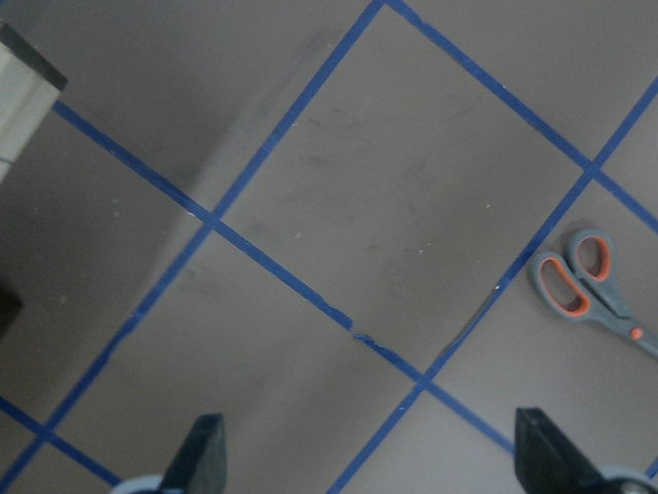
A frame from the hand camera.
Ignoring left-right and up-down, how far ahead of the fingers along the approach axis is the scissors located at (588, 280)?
roughly 26.5 cm
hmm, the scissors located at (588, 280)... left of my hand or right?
right
